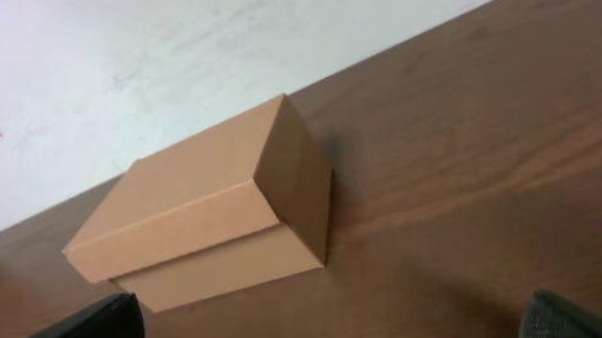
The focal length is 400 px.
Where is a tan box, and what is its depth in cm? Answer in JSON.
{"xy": [205, 226], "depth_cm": 29.4}
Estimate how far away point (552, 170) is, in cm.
28.8
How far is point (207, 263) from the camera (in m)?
0.332
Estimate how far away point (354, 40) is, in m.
0.580
